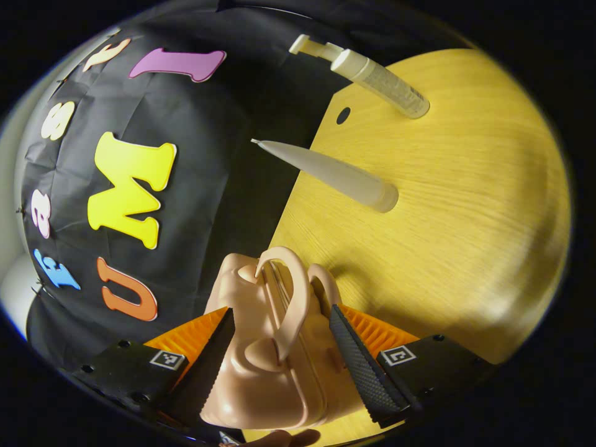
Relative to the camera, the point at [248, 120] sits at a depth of 418 mm.
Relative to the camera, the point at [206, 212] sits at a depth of 465 mm.
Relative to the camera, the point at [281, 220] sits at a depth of 527 mm.
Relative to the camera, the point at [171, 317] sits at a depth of 531 mm.
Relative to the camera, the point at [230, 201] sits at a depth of 475 mm.
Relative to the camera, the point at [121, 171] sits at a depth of 363 mm.
